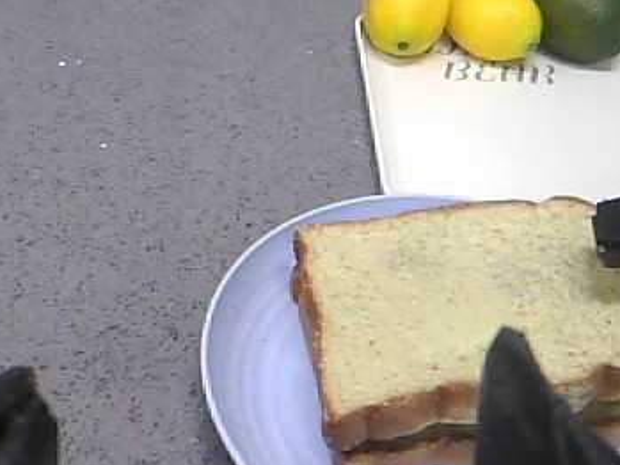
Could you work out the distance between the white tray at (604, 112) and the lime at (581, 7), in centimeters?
About 7.7 centimeters.

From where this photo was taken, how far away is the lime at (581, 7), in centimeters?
About 61.1 centimeters.

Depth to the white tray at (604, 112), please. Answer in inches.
About 23.4 inches.

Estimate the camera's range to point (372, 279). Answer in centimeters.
About 35.0 centimeters.

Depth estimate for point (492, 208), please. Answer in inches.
About 15.7 inches.

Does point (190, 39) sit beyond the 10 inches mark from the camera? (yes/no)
Yes.

